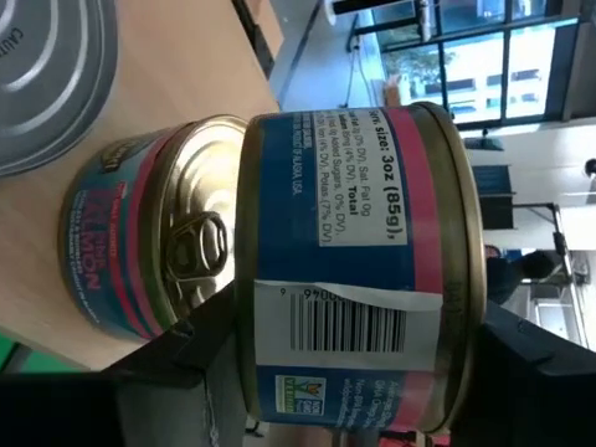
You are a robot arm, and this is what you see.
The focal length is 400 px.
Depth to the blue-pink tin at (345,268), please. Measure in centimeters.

Approx. 7.9 centimeters.

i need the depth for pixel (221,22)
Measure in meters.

Approx. 0.218 meters.

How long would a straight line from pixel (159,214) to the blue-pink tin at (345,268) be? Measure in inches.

Approx. 2.4 inches.

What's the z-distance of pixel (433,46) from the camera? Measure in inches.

Approx. 159.5 inches.

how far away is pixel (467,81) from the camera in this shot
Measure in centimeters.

Approx. 407.3 centimeters.

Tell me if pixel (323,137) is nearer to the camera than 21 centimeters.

Yes.

